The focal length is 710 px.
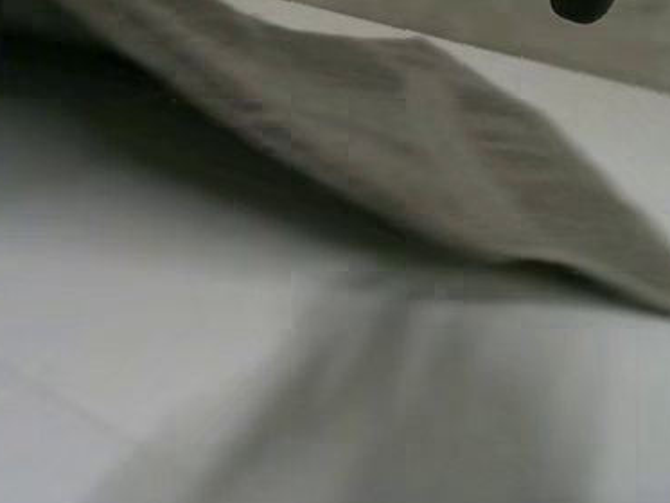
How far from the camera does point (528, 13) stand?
0.621m

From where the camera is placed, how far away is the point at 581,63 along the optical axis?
2.035 ft

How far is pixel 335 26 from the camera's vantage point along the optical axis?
642mm

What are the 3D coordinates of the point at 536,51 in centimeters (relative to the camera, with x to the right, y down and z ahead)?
(17.9, -18.0, 63.1)

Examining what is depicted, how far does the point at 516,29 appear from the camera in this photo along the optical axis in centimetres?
63.1

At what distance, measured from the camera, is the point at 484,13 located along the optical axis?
63.6 centimetres

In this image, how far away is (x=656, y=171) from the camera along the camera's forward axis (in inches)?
16.93

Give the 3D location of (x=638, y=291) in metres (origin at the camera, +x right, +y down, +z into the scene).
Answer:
(0.121, 0.015, 0.294)

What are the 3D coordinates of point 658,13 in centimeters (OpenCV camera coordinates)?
(26.4, -19.5, 57.9)

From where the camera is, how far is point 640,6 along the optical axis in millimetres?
582

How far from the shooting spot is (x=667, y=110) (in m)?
0.556

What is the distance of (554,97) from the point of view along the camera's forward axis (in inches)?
21.14

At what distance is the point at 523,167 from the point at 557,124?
3.71 inches
